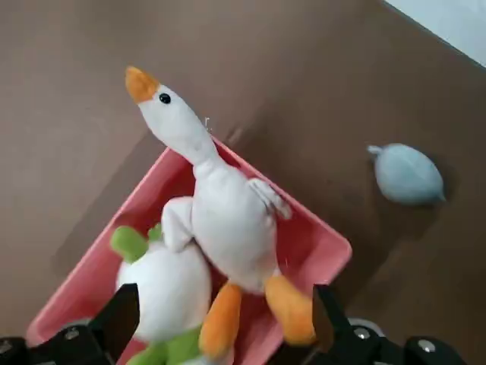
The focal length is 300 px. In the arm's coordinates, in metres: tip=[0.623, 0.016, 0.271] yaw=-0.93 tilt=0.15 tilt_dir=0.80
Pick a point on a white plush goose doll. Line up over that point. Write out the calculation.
White plush goose doll: at (221, 216)
Going straight down, the gripper lands at: (240, 237)
Error right in the image ≈ -0.020 m
Error up in the image ≈ 0.025 m
Image right, in the arm's axes = (cos(yaw), sin(yaw)) = (cos(-0.93), sin(-0.93)) = (0.598, -0.802)
Image up, in the arm's axes = (-sin(yaw), cos(yaw)) = (0.802, 0.598)
Move = error right × image right + error up × image up = -0.020 × (0.598, -0.802) + 0.025 × (0.802, 0.598) = (0.008, 0.031) m
Target = tip + move = (0.623, 0.016) + (0.008, 0.031) = (0.631, 0.047) m
Length of the move = √(0.008² + 0.031²) = 0.032 m
Lined up already (within 0.02 m)? 0.032 ≥ 0.02, so no
